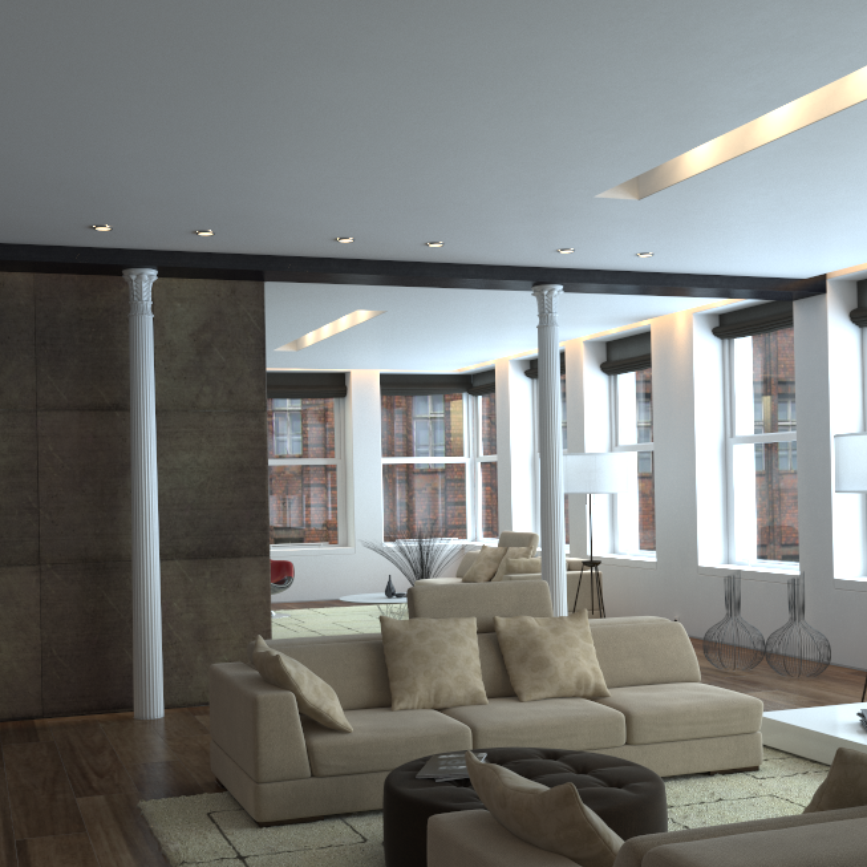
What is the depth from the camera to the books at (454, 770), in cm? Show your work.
Edges: (425, 763), (484, 761)
Real size across the view: about 23.0 cm
Size in pixels = sqrt((484 - 425)^2 + (763 - 761)^2) = 59 px
Focal length: about 1180 px
Distance = focal length * real size / size in pixels = 1180 * 23.0 / 59 = 460.0 cm
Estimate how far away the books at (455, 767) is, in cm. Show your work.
Edges: (415, 777), (486, 753)
Real size across the view: about 28.8 cm
Size in pixels = sqrt((486 - 415)^2 + (777 - 753)^2) = 75 px
Distance = focal length * real size / size in pixels = 1180 * 28.8 / 75 = 453.1 cm
